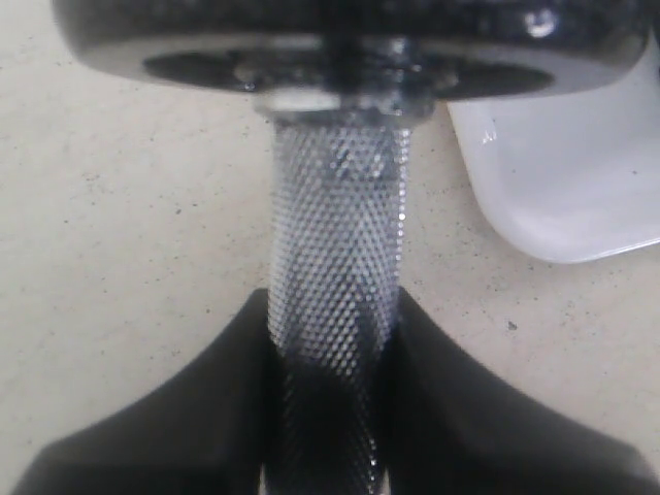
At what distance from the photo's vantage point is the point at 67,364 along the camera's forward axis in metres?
0.17

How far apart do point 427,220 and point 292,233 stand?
0.320 feet

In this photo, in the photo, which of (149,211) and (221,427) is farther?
(149,211)

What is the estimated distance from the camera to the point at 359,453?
0.326 ft

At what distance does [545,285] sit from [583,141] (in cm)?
6.1

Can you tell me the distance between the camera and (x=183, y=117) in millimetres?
182

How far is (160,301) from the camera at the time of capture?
0.17 metres

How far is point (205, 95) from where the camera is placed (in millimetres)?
184

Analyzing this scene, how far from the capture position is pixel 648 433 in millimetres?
182

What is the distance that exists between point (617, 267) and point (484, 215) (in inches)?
2.15

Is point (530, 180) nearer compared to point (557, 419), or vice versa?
point (557, 419)

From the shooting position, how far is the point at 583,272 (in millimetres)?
188

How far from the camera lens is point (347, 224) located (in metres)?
0.09

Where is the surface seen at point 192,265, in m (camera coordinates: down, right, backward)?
(0.014, -0.046, -0.173)

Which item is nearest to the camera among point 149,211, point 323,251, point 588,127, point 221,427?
point 221,427

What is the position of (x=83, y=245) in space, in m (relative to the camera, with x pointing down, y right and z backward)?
(0.007, -0.082, -0.172)

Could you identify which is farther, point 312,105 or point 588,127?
point 588,127

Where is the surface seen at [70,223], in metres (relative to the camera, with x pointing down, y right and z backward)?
(0.000, -0.087, -0.174)

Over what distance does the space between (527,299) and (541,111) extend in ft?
0.25

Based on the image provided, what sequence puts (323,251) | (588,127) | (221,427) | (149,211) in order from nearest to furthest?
(221,427)
(323,251)
(149,211)
(588,127)

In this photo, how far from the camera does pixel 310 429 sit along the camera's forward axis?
0.10 metres

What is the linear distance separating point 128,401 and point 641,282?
0.19 meters

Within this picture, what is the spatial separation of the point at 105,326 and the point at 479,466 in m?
0.14
